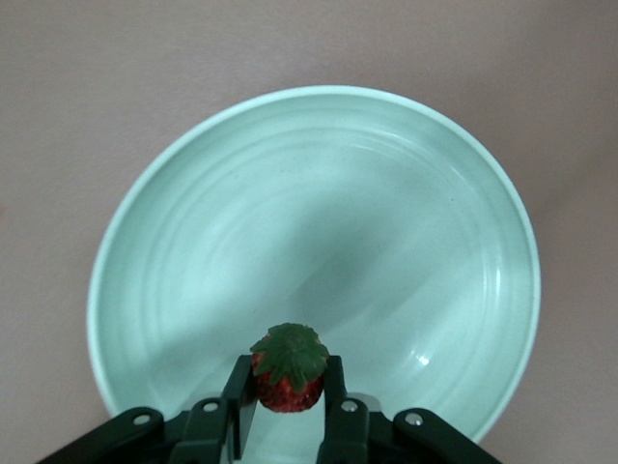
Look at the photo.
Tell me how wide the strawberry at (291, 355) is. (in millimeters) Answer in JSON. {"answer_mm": 28}
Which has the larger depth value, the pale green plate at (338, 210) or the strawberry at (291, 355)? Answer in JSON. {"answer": "pale green plate"}
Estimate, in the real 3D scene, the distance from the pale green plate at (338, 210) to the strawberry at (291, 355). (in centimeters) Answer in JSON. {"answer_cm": 6.8}
